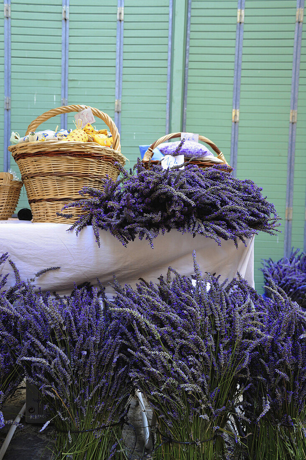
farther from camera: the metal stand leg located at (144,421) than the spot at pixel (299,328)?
Yep.

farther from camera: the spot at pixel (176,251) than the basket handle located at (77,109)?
Nope.

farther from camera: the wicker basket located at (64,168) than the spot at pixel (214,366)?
Yep.

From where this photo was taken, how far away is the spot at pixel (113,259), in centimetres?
142.1 cm.

